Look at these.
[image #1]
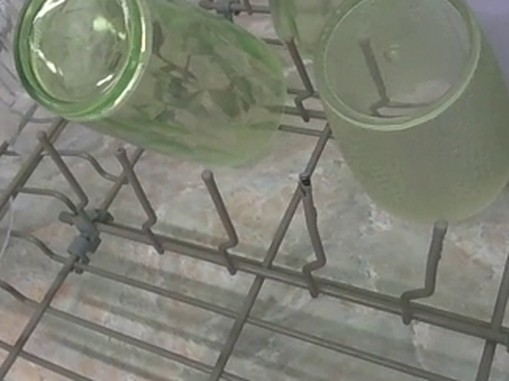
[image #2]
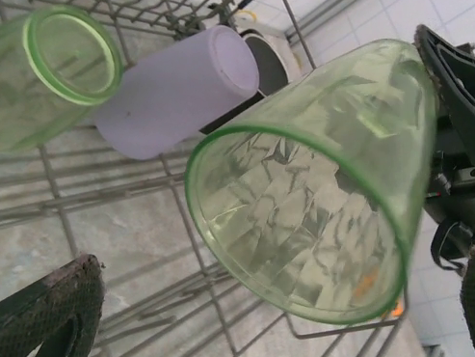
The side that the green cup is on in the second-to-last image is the left.
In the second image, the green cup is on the right.
